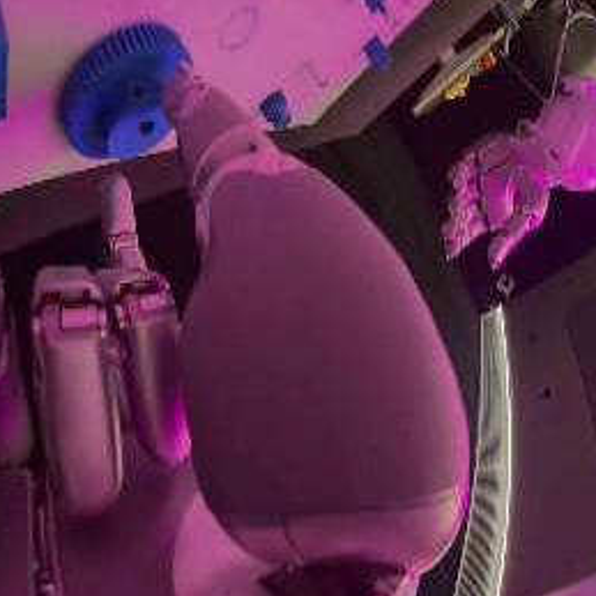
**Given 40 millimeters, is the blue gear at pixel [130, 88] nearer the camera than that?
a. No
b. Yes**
a

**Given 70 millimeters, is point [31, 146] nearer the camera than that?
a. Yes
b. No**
b

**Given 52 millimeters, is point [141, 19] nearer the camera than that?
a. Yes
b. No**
b

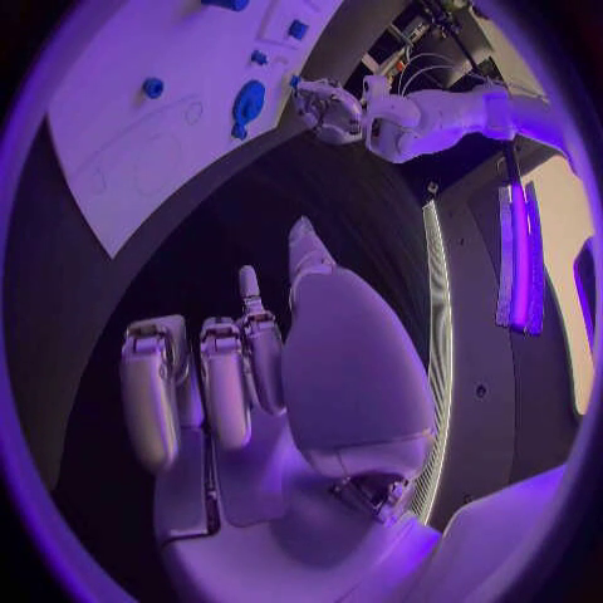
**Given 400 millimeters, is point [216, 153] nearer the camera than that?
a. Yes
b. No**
a

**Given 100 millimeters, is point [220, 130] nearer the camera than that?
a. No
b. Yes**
a

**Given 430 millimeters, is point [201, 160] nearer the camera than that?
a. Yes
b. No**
a

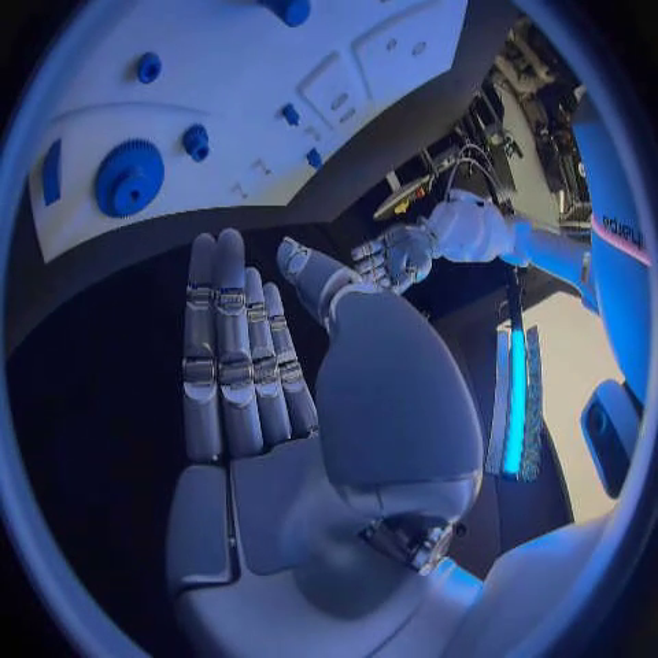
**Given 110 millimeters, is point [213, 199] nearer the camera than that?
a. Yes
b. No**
b

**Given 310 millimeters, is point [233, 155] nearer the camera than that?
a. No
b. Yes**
b

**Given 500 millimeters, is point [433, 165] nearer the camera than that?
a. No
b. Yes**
a

